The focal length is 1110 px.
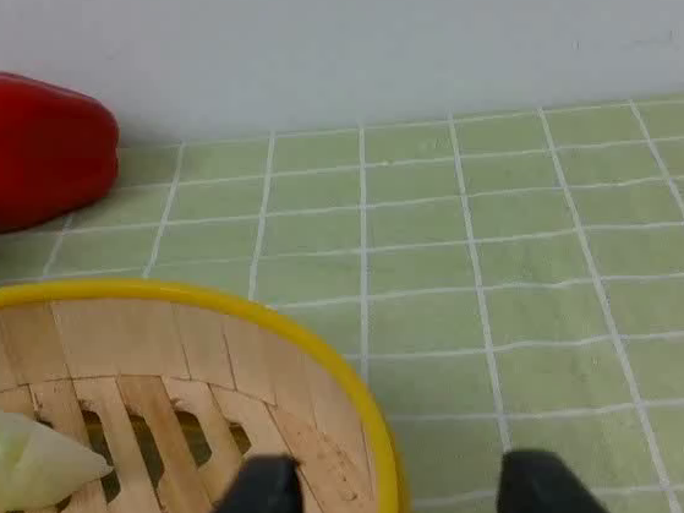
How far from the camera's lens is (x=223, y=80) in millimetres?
589

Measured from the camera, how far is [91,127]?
0.535m

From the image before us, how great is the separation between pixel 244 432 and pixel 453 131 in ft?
0.857

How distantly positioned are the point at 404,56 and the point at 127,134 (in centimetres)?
15.6

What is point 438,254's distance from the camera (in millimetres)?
478

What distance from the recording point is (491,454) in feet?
1.214

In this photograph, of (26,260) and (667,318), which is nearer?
(667,318)

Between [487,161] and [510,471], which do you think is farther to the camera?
[487,161]

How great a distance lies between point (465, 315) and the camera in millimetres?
437

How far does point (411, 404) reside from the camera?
0.395 m

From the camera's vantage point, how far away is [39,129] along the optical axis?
1.689 ft

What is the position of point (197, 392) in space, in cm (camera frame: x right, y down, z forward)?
(-4.9, 4.6, 37.5)

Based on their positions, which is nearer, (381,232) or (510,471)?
(510,471)

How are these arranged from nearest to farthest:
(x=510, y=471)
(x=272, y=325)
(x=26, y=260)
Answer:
1. (x=510, y=471)
2. (x=272, y=325)
3. (x=26, y=260)

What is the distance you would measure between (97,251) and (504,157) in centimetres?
20.2

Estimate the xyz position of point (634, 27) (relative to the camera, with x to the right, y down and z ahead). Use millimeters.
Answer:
(153, -120, 577)

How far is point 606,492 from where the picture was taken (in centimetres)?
35.0

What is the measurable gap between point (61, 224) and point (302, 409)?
236 mm

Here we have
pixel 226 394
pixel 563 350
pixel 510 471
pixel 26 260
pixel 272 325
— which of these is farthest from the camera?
pixel 26 260

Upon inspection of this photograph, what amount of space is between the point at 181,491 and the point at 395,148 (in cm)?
27.5

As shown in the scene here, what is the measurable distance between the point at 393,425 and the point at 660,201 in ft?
0.602

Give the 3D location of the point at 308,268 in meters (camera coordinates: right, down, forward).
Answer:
(-0.014, 0.005, 0.481)

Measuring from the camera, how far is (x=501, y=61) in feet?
1.924
